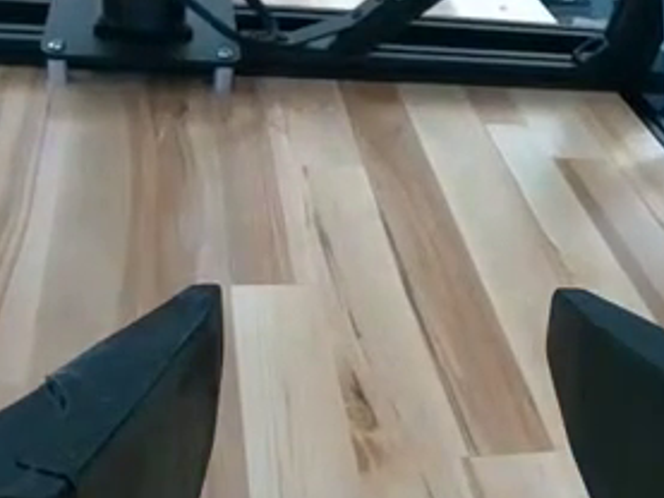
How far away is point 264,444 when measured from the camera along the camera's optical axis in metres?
0.318

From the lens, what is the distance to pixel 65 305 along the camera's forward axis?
14.00 inches

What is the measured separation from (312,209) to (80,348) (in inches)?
5.97

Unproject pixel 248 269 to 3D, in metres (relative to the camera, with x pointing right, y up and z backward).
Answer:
(-0.042, -0.010, -0.391)

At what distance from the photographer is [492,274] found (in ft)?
1.369

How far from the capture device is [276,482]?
0.307 metres

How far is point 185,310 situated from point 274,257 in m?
0.305

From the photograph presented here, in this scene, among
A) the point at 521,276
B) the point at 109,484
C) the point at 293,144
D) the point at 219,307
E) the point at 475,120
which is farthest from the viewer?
the point at 475,120

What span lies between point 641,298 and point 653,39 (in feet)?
0.793

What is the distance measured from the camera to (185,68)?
1.658 ft

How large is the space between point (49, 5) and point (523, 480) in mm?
433

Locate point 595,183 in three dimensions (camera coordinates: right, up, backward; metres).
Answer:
(0.170, 0.043, -0.498)

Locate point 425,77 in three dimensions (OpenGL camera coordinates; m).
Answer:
(0.068, 0.125, -0.560)

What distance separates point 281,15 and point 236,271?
0.803ft

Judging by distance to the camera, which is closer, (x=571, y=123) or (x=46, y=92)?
(x=46, y=92)

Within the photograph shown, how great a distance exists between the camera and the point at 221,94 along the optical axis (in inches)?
20.11

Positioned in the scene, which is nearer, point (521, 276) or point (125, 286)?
point (125, 286)

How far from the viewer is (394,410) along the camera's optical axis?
0.341 m

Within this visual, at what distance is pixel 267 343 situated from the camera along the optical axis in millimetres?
358

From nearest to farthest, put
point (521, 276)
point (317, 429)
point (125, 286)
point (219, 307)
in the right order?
1. point (219, 307)
2. point (317, 429)
3. point (125, 286)
4. point (521, 276)

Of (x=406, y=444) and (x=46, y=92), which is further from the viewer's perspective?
(x=46, y=92)

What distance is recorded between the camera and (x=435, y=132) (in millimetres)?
515

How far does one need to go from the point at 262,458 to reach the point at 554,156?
0.305 meters
